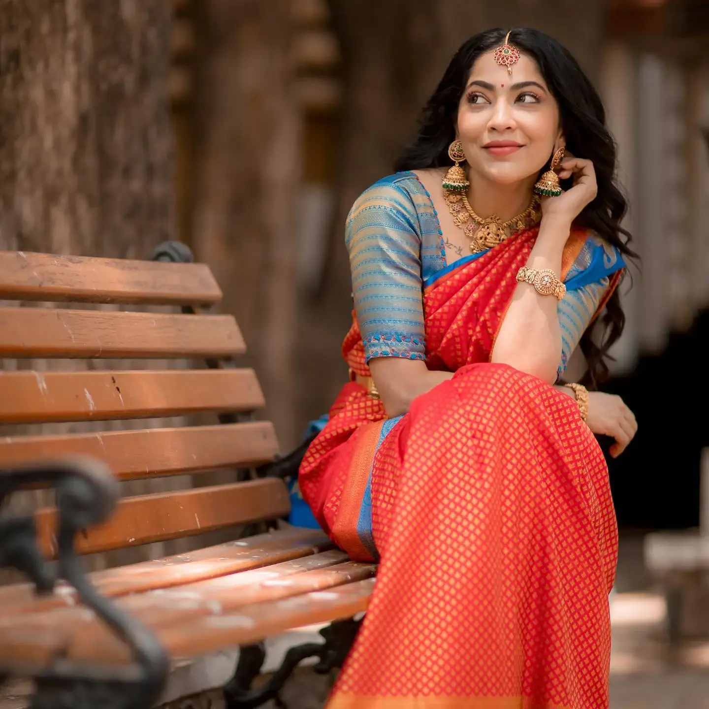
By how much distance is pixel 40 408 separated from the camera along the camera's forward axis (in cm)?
483

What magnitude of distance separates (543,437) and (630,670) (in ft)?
11.5

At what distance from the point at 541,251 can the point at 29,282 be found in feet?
3.82

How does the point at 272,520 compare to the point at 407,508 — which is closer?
the point at 407,508

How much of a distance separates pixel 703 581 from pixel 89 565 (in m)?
2.91

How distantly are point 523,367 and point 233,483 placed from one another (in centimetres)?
92

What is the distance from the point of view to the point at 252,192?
12.5m

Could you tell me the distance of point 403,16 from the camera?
13.0 m

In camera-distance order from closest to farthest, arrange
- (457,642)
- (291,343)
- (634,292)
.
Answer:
(457,642) → (291,343) → (634,292)

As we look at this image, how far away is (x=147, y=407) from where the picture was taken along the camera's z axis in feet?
17.7

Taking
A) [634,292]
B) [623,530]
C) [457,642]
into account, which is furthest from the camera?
[634,292]

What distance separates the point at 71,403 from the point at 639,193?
16694mm

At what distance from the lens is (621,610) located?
10.2 metres

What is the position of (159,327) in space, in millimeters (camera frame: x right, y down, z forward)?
(-472, -66, 5691)

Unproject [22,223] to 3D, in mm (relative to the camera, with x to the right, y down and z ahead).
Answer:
(-913, -360, 6473)

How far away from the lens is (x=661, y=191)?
21578mm

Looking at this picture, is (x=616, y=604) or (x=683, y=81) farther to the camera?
(x=683, y=81)

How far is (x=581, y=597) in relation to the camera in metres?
4.52

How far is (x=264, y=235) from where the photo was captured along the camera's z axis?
12.4 meters

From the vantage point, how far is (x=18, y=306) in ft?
20.2

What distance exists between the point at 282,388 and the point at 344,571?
813 centimetres

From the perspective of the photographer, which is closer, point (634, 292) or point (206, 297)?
point (206, 297)

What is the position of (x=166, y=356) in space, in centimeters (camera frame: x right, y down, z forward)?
(-45, 0, 566)
